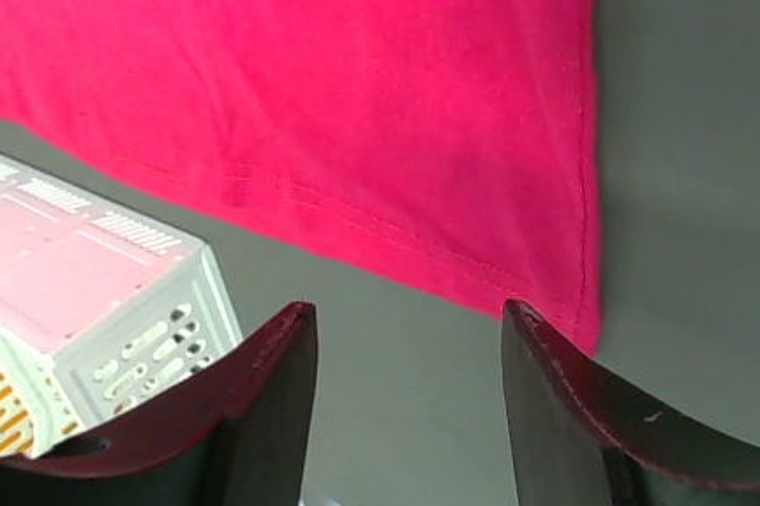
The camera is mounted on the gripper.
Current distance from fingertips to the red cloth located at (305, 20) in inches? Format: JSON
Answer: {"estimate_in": 4.1}
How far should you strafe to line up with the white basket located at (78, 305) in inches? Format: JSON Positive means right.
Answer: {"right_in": -5.7}
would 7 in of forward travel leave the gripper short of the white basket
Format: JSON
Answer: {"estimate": false}
